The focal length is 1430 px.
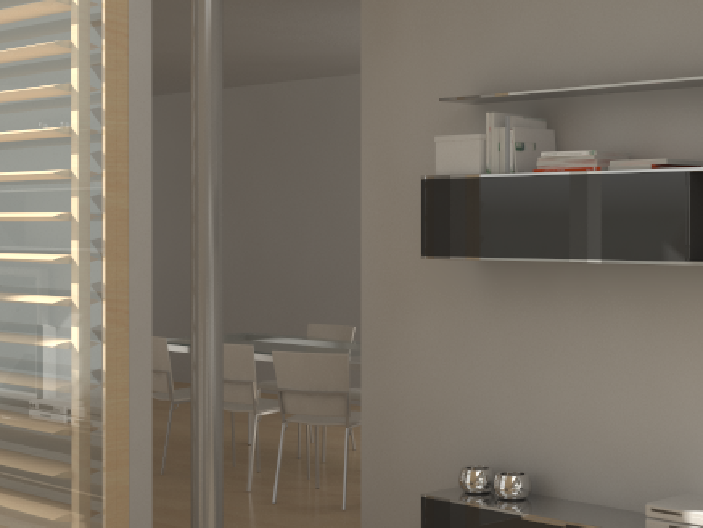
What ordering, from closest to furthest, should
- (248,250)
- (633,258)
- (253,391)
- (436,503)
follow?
(633,258) < (436,503) < (253,391) < (248,250)

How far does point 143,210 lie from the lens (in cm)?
525

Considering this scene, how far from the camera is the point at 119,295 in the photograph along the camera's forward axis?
17.0 ft

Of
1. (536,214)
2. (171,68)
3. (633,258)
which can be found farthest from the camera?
(171,68)

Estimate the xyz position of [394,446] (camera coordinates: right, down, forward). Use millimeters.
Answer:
(182, 757, 5933)

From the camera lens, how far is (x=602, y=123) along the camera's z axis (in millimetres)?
5114

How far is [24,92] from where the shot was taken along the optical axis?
4.91 metres

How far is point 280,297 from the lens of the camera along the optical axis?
12.4m

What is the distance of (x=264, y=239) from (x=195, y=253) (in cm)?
712

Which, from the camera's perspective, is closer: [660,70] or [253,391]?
[660,70]

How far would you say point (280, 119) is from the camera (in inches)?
485

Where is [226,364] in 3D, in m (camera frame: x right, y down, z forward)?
(-0.70, 0.56, 8.06)

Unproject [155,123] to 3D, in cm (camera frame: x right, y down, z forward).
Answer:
(-187, -135, 1369)

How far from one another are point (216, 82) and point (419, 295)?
1206mm

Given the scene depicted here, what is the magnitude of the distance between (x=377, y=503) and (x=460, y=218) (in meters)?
1.45

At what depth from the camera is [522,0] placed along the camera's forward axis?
17.6ft

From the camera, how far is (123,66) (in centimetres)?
518

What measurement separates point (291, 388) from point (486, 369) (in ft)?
7.21

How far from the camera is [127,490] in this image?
5230 millimetres

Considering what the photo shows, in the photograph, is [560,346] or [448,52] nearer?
[560,346]

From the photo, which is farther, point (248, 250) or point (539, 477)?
point (248, 250)

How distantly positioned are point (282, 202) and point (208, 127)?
6958mm

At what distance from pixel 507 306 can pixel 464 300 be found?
0.23 m
